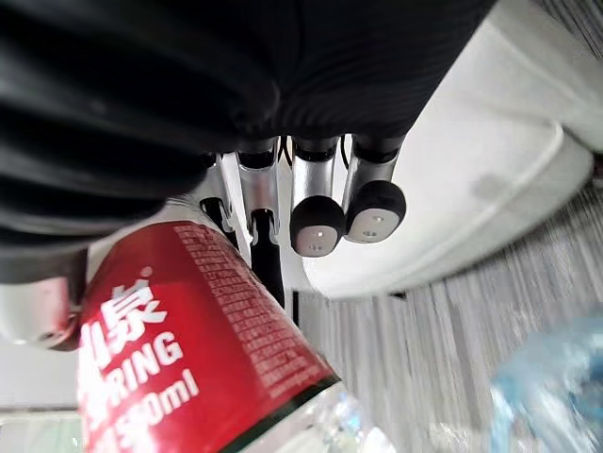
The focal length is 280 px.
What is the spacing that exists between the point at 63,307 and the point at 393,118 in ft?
0.329

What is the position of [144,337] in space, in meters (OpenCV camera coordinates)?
(-0.034, 0.023, 0.065)

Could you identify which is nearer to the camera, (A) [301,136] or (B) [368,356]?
(A) [301,136]

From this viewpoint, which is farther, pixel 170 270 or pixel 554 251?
pixel 554 251

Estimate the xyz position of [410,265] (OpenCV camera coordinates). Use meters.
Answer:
(0.212, 0.050, 0.515)

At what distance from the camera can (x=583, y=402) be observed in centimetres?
30.3

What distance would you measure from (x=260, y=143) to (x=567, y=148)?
43.2cm

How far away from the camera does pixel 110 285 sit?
0.074 metres

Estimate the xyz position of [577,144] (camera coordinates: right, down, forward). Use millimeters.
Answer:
(349, -115, 343)

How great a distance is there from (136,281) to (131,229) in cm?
1.8

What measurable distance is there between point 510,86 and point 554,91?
0.179ft

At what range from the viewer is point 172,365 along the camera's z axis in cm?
6.1

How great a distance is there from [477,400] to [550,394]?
1.570 ft

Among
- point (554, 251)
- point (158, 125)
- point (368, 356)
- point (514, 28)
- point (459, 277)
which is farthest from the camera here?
point (368, 356)

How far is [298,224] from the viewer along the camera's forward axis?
4.58 inches

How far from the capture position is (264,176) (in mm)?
123

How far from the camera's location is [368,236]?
0.426 ft

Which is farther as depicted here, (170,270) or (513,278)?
(513,278)

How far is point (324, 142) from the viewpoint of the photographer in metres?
0.108

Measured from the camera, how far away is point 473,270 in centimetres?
74.7

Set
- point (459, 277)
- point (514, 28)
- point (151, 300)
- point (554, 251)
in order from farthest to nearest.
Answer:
point (459, 277) → point (554, 251) → point (514, 28) → point (151, 300)

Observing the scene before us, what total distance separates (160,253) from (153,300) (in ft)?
0.048

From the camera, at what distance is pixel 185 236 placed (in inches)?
3.36
